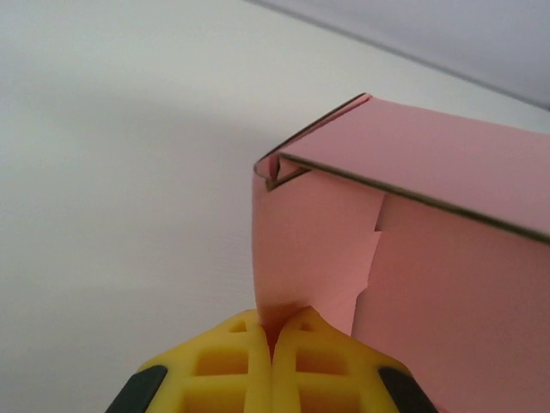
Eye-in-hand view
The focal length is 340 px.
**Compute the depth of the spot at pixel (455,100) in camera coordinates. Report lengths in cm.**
46.5

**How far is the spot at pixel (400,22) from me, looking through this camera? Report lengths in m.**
0.450

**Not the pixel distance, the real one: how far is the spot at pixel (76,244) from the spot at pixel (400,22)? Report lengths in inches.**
18.4

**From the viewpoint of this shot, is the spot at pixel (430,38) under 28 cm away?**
no

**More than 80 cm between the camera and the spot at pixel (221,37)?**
no

